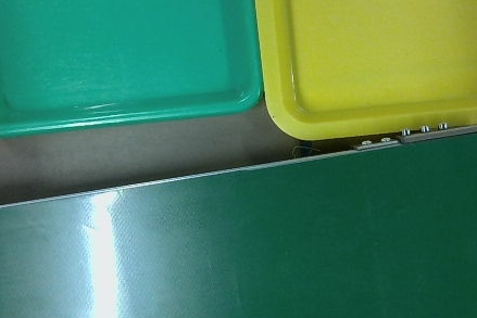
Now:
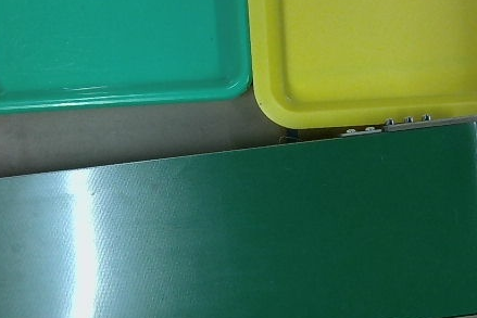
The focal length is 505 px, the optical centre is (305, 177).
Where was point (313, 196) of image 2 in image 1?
[330, 211]
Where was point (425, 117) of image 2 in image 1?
[441, 126]
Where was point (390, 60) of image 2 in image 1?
[403, 64]
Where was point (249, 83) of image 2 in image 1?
[260, 95]
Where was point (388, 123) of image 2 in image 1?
[404, 133]
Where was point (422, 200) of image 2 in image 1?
[440, 210]
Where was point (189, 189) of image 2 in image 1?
[205, 208]
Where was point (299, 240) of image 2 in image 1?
[317, 255]
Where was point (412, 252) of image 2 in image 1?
[432, 263]
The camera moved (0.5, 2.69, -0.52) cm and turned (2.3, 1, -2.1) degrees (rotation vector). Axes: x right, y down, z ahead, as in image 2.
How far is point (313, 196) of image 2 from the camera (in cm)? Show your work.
In image 1: (330, 211)
Lens distortion: small
Corrected for the turn = (330, 211) rotated by (-2.3, -1, 2.1) degrees = (320, 232)
Shift in y = 232 − 196 = 36 px
Pixels from centre = 232 − 177 = 55 px
Depth = (focal length × move down − pixels from centre × move ahead) / shift = (505 × 2.69 − 55 × (-0.52)) / 36 = (1358.45 − (-28.6)) / 36 = 1387.05 / 36 = 38.5 cm
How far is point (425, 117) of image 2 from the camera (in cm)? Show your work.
In image 1: (441, 126)
Lens distortion: small
Corrected for the turn = (441, 126) rotated by (-2.3, -1, 2.1) degrees = (433, 151)
Shift in y = 151 − 117 = 34 px
Pixels from centre = 151 − 177 = -26 px
Depth = (focal length × move down − pixels from centre × move ahead) / shift = (505 × 2.69 − (-26) × (-0.52)) / 34 = (1358.45 − 13.52) / 34 = 1344.93 / 34 = 39.6 cm
